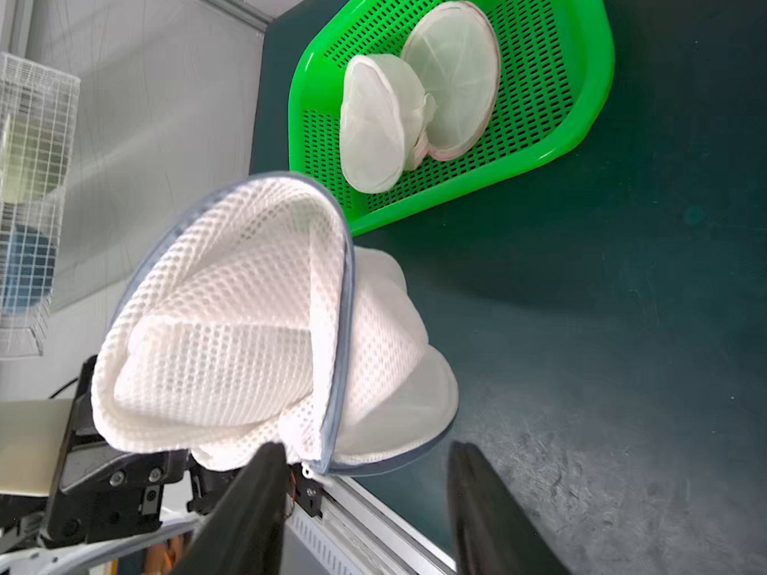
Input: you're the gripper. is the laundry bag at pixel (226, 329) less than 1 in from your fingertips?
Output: nope
